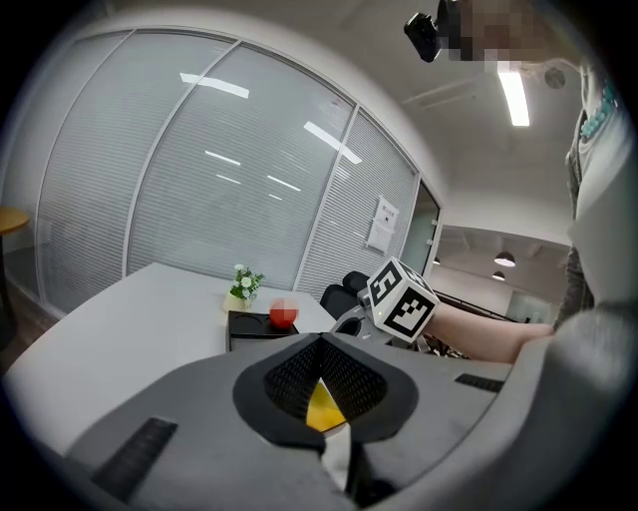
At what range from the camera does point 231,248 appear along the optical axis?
81.4 cm

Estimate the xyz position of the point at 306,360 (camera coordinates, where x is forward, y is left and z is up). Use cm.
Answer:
(8.4, 0.9, -6.7)

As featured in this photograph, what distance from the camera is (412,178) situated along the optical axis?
4.972ft

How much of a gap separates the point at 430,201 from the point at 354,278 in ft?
6.61

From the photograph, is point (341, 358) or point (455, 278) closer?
point (341, 358)

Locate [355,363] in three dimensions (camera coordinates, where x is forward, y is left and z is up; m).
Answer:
(0.066, -0.018, -0.055)

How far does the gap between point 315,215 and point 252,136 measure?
2.136ft

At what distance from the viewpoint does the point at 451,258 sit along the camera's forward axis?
3.82 m

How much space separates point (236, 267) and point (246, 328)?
0.28 metres

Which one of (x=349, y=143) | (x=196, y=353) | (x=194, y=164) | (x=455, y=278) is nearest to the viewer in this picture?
(x=196, y=353)

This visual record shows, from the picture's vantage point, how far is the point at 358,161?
111.3 cm

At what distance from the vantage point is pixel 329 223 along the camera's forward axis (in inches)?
43.18

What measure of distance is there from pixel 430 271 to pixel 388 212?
1.48 metres

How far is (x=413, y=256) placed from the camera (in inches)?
87.16

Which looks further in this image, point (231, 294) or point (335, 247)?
point (335, 247)

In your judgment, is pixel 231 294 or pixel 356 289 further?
pixel 356 289

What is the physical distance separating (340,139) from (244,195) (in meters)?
0.84

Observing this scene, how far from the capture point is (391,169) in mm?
1316

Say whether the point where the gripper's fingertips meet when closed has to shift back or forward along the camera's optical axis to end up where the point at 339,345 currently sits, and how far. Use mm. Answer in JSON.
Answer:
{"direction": "back", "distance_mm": 24}

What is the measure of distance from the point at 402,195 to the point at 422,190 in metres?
0.67

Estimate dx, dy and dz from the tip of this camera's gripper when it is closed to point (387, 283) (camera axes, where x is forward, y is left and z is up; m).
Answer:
(0.069, -0.077, 0.017)

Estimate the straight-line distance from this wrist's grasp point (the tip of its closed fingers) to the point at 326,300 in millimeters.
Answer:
919

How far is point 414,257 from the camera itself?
2203mm

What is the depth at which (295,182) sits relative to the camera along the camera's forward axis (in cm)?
91.5

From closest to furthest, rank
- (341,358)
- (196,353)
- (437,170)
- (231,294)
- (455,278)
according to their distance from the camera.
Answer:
(341,358) < (196,353) < (231,294) < (437,170) < (455,278)

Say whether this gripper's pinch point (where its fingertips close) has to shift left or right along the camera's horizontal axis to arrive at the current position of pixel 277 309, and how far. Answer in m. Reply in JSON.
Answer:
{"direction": "left", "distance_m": 0.132}

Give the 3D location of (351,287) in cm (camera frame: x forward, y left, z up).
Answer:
(97.6, -20.7, -21.6)
